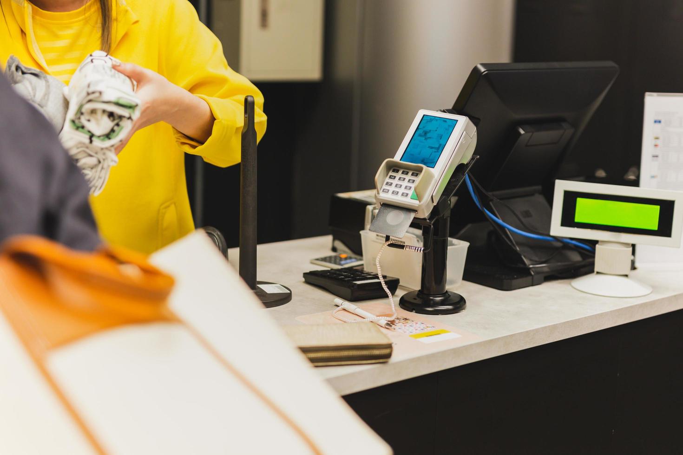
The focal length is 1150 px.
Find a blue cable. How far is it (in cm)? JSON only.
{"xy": [517, 230], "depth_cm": 171.7}
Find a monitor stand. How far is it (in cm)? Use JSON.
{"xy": [520, 257], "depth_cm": 168.4}
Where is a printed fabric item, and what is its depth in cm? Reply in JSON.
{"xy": [97, 117], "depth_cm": 116.6}
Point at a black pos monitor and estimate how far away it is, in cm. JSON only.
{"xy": [522, 164], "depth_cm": 173.8}
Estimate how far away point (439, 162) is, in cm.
146.1
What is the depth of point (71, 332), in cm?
92.7
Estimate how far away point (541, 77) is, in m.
1.67
